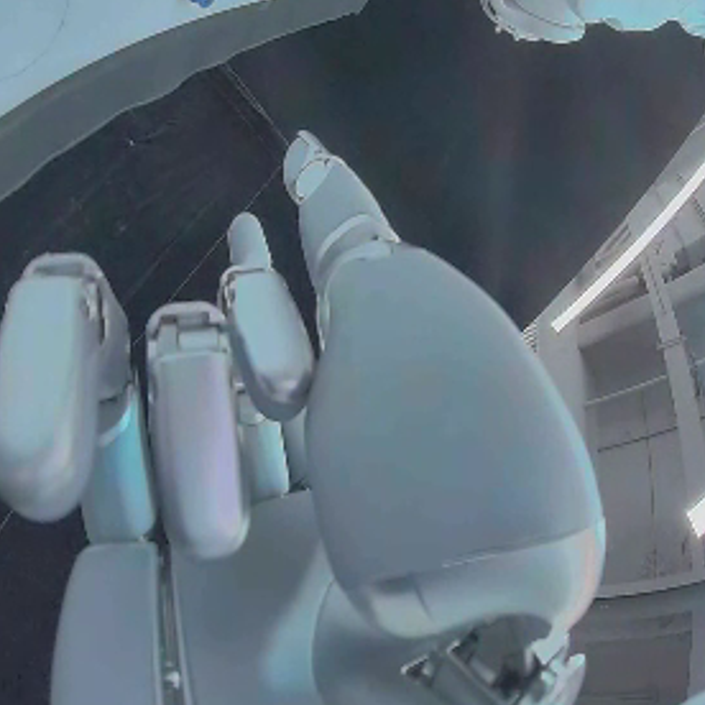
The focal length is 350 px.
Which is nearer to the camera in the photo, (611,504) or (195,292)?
(195,292)

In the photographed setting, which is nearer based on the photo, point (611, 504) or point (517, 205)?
point (517, 205)

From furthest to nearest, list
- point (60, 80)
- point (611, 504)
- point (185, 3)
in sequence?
point (611, 504)
point (185, 3)
point (60, 80)

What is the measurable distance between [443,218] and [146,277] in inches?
33.47

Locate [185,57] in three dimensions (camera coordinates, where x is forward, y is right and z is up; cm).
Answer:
(26.4, -16.9, 22.9)

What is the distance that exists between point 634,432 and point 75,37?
9.955 ft

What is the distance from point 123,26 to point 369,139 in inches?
32.95

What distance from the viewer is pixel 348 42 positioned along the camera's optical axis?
0.740m

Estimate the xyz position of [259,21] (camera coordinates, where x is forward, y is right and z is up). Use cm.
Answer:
(33.1, -11.7, 32.2)

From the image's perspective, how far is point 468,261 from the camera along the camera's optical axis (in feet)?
3.636

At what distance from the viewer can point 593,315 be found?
8.887ft

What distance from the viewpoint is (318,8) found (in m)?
0.444

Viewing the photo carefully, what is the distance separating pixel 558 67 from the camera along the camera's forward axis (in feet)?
2.163

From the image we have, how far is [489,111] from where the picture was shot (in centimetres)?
78.2

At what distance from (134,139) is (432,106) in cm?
77.3

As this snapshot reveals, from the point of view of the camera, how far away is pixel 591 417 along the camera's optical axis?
2436 millimetres

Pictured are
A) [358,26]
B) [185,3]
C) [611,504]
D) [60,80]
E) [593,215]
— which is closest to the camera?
[60,80]

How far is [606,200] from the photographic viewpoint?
847 millimetres

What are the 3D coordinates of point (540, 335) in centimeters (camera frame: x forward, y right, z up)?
(207.6, 122.9, 5.5)

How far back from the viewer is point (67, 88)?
16.1cm

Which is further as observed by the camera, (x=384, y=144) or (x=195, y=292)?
(x=384, y=144)

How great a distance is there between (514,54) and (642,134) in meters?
0.437

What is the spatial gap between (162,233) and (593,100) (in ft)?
3.721
